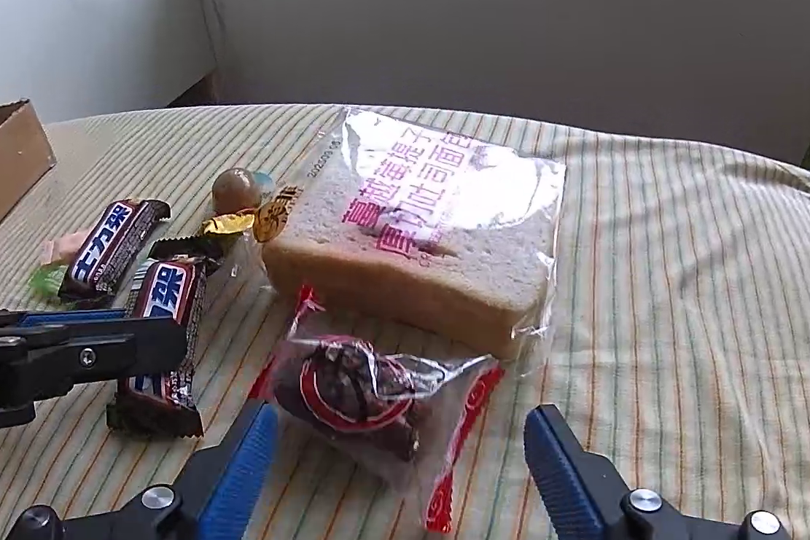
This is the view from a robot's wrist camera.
The red-wrapped dark snack at x=400, y=413 sits 12cm from the camera.
The bagged bread slice at x=432, y=229 sits 15cm from the camera.
The span of the bagged bread slice at x=432, y=229 from edge to edge is 9cm.
